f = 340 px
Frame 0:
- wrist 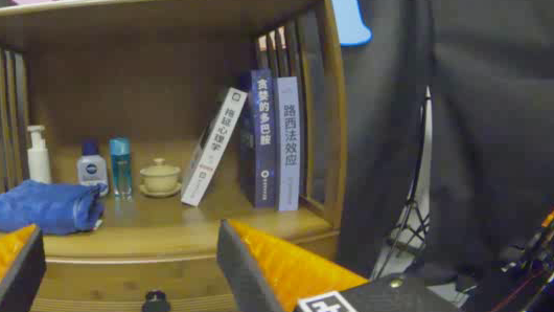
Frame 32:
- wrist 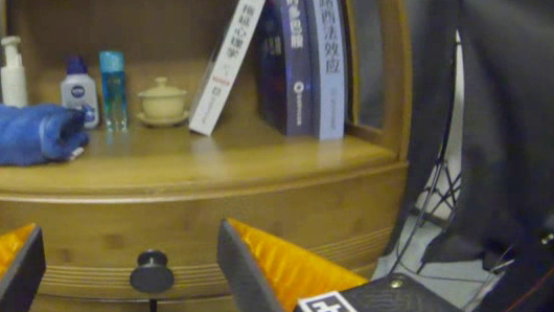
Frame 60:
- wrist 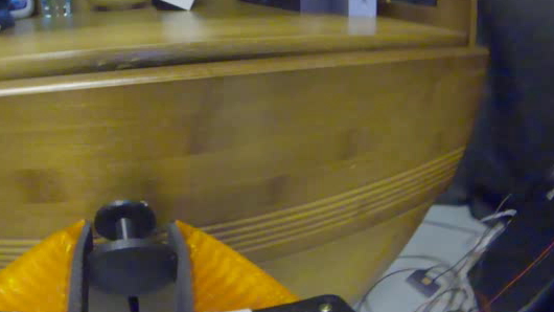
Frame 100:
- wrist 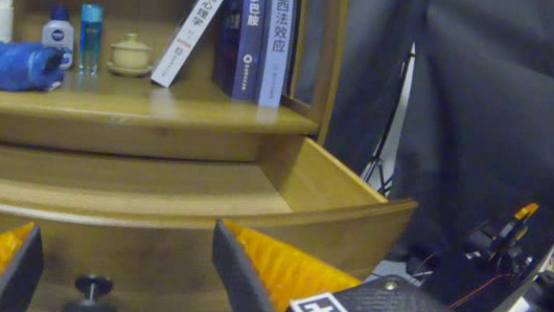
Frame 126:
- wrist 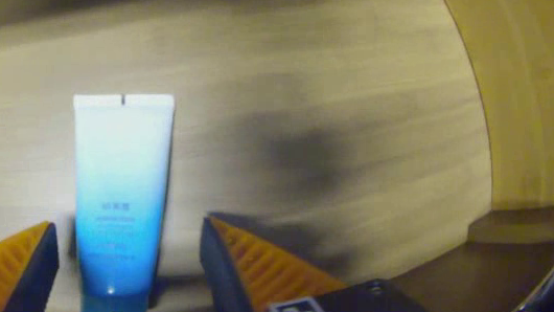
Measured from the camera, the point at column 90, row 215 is 131mm away.
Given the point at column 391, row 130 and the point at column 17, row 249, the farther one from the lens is the point at column 391, row 130.
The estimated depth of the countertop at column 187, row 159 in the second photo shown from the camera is 363mm.
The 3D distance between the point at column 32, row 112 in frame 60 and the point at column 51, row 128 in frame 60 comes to 10mm.
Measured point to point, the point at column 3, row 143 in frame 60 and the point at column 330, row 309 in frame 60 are 134mm apart.
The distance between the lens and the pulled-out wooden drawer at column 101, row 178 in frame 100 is 411mm.
